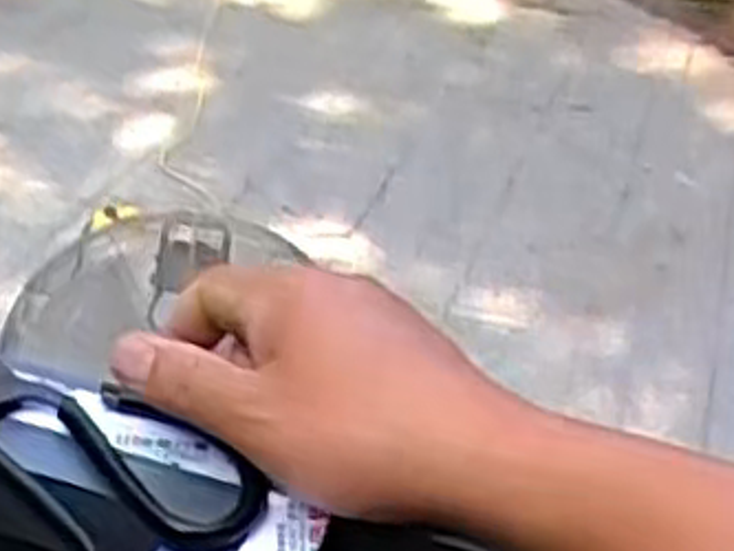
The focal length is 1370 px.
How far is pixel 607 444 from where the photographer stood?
0.450 m

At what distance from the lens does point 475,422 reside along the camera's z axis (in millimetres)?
456

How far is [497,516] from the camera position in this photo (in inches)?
17.44

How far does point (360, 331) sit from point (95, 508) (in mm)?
117

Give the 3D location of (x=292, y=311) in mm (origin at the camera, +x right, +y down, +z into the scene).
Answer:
(-27, 13, 487)

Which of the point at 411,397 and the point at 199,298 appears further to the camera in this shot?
the point at 199,298

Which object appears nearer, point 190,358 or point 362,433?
point 362,433

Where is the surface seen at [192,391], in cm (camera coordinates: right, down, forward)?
(-6.2, 4.2, 48.9)

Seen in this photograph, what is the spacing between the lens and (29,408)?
0.520m

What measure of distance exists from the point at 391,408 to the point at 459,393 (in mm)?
29

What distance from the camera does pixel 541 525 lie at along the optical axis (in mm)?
438

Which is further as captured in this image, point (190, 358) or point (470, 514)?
point (190, 358)

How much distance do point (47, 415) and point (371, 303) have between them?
0.132 metres

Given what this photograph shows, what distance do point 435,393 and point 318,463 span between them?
46 mm

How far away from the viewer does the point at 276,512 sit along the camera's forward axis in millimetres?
486

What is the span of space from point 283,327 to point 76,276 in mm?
1765

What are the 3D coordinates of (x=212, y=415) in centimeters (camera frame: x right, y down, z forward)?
(-5.5, 5.0, 48.5)

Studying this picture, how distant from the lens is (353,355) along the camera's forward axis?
1.544ft

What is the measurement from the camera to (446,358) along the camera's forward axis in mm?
484

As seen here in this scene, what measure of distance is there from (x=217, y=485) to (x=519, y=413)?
4.63 inches

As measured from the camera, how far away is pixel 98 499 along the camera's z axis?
1.615ft
